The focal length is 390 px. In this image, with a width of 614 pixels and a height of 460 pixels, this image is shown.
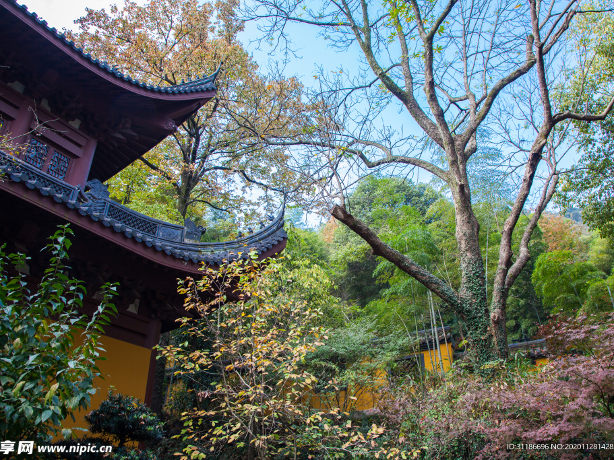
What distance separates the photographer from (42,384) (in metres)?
2.56

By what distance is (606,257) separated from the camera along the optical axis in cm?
1461

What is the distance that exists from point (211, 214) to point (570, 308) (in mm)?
15826

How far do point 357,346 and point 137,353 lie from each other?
3.52 metres

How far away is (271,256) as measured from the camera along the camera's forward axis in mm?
6885

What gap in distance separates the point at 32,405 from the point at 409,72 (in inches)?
315

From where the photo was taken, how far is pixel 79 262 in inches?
186

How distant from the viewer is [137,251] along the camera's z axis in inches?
185

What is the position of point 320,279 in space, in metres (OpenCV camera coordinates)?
(0.28, 1.00, 7.89)

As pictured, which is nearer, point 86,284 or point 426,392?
point 86,284

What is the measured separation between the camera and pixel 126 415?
12.5 feet

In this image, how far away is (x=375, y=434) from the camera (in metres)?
4.07

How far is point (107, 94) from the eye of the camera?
6.09 meters

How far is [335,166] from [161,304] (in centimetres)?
341

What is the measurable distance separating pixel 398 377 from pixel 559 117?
5338 millimetres

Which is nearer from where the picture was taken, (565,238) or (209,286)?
(209,286)

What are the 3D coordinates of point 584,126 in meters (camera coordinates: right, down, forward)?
(6.24, -2.32, 8.64)

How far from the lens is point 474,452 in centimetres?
459

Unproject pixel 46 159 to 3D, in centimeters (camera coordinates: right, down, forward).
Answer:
(-380, -102, 577)

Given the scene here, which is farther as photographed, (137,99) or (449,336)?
(449,336)

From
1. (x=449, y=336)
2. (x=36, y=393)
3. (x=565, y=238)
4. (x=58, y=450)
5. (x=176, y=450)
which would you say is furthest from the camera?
(x=565, y=238)

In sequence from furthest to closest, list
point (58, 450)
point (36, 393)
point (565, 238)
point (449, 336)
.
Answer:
1. point (565, 238)
2. point (449, 336)
3. point (58, 450)
4. point (36, 393)

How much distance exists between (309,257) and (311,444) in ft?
20.3
